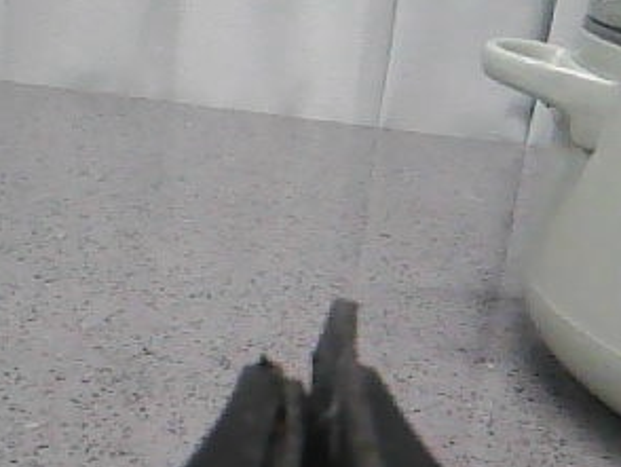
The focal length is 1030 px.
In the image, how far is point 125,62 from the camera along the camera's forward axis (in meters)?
0.784

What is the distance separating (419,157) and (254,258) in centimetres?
25.2

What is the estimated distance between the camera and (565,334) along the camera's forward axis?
0.362 meters

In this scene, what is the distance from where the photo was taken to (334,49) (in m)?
0.778

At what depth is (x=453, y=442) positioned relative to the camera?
1.120 ft

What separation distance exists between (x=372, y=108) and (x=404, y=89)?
0.093 feet

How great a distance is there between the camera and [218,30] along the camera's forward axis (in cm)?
77.6

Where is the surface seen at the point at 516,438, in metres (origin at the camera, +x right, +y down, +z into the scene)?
(0.069, 0.068, 0.349)

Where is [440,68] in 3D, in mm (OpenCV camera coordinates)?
(98, -125, 779)

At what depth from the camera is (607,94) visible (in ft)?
1.124

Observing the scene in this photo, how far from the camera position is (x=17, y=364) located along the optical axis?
0.360 m

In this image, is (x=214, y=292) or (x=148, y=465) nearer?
(x=148, y=465)

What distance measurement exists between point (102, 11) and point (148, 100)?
7.3cm

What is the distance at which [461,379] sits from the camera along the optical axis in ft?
1.273

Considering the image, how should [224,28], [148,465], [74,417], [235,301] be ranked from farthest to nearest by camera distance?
1. [224,28]
2. [235,301]
3. [74,417]
4. [148,465]

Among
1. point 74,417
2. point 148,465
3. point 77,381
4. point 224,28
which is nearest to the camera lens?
point 148,465

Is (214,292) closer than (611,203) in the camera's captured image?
No

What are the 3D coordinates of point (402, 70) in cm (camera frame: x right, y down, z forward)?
(7.0, -12.3, 78.0)

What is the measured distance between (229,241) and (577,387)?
188 millimetres

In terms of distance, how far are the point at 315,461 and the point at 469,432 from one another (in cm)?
24.3

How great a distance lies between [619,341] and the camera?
0.337m

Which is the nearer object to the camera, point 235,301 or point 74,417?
point 74,417

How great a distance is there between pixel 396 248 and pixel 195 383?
0.186 meters
